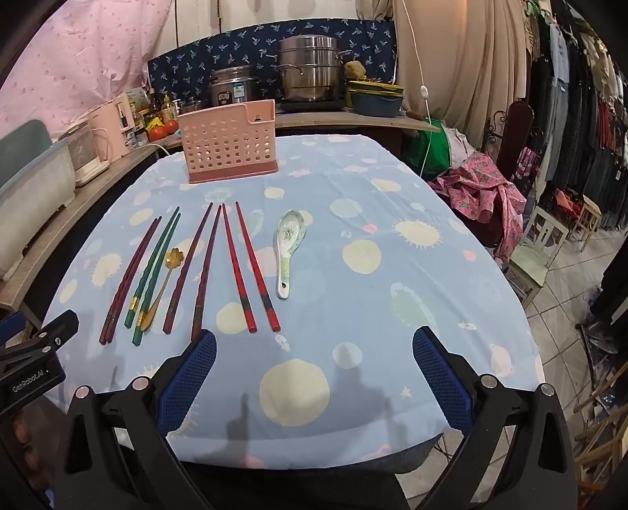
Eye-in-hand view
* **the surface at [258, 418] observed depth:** 15.1 cm
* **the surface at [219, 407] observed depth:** 15.4 cm
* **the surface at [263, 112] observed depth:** 41.5 cm
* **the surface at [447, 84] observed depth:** 92.9 cm
